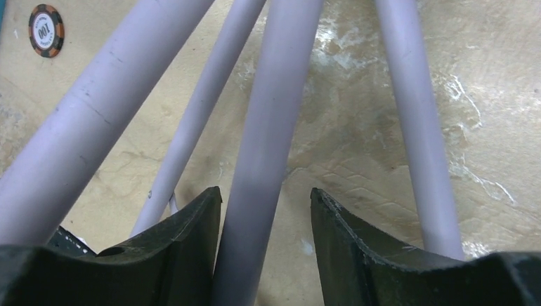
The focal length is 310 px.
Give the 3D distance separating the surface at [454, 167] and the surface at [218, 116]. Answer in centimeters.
Roughly 12.9 centimeters in a straight line.

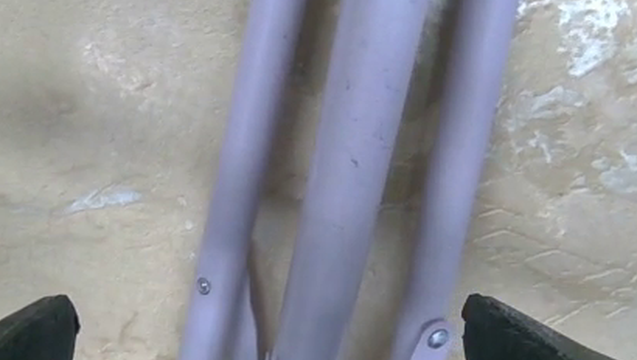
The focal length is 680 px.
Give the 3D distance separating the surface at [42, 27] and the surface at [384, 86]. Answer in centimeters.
Roughly 10.6 centimeters in a straight line.

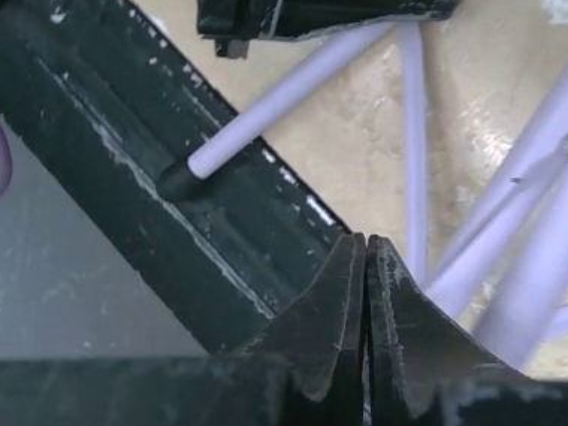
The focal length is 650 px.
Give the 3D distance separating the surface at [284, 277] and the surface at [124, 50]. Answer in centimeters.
Roughly 14.3 centimeters in a straight line.

